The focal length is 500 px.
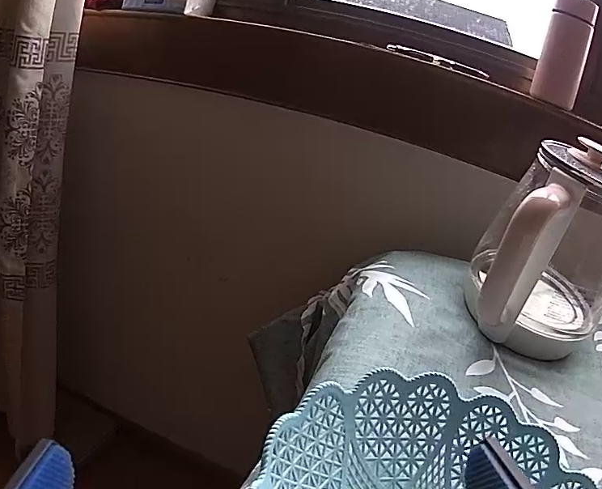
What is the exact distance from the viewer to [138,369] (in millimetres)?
963

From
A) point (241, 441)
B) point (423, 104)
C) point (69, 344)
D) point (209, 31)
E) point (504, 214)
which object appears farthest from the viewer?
point (69, 344)

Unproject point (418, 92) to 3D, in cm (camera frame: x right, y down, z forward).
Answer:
(15.8, -20.5, 63.4)

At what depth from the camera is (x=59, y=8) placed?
64.4 centimetres

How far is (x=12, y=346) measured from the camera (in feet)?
2.644

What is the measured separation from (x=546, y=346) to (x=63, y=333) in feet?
3.143

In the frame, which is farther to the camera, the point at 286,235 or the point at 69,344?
the point at 69,344

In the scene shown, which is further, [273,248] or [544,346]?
[273,248]

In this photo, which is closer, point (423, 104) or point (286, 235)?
point (423, 104)

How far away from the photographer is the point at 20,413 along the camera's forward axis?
864 millimetres

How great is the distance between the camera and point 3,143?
2.200 ft

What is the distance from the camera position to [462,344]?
0.423 metres

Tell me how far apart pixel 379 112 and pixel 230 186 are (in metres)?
0.255

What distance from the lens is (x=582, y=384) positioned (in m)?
0.415

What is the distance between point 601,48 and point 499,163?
30.1 centimetres

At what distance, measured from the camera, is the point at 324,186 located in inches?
28.20

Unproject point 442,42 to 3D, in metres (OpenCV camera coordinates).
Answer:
(0.221, -0.317, 0.711)

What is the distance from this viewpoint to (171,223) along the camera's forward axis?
2.680 ft

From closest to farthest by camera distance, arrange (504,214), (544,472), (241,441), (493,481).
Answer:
(493,481) < (544,472) < (504,214) < (241,441)

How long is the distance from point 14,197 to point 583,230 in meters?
0.781

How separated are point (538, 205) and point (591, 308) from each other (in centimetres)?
15.1

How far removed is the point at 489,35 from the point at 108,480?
1.160m

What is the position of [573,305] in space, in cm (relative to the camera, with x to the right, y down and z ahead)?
(26.7, 5.2, 43.3)
